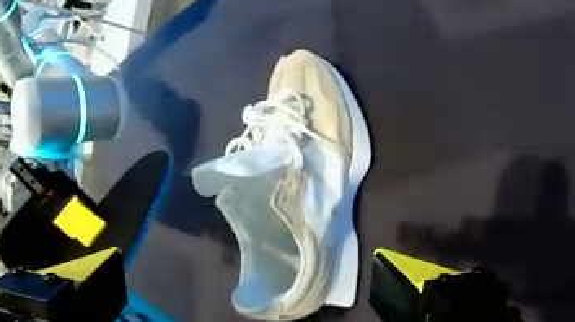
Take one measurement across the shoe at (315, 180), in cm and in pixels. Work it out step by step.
Actual span ≈ 15.6 cm
Opposite edges: (220, 211), (371, 163)
Apparent span = sqrt((371 - 220)^2 + (211 - 163)^2) = 158 px
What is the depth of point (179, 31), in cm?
72.2
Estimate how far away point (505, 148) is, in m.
0.23
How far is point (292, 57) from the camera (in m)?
0.36
